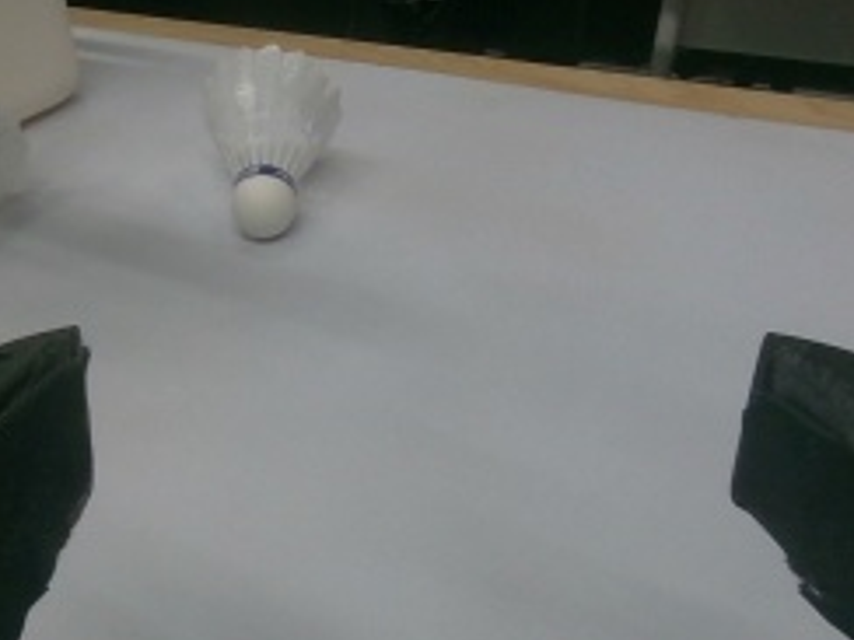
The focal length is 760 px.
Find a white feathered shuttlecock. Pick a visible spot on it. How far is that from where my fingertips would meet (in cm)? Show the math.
Where the fingertips would meet: at (395, 386), depth ~ 11.2 cm
White feathered shuttlecock: at (271, 92), depth ~ 32.0 cm
Ahead = object depth - fingertip depth = 32.0 - 11.2 = 20.8 cm
Right of the fingertips ~ -3.5 cm
Down from the fingertips ~ -10.8 cm
Total distance = sqrt(ahead**2 + right**2 + down**2) = sqrt(20.8**2 + (-3.5)**2 + (-10.8)**2) = 23.7 cm
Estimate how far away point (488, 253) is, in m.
0.296
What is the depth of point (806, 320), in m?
0.253
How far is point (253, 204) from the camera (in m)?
0.299
